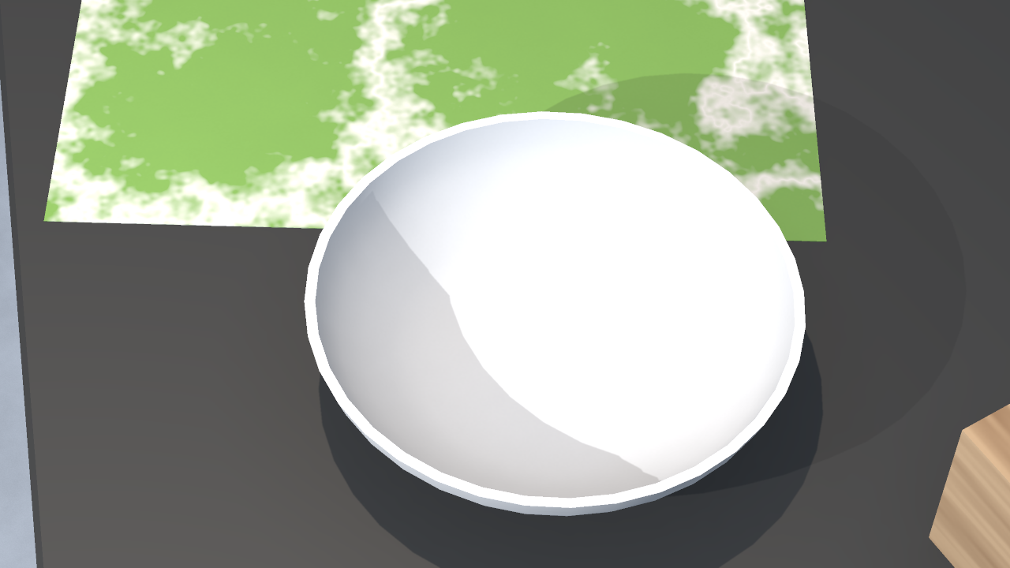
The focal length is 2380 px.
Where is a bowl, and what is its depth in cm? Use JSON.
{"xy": [555, 312], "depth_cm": 69.2}
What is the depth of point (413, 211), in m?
0.69
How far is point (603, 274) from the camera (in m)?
0.70
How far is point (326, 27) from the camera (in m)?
0.77
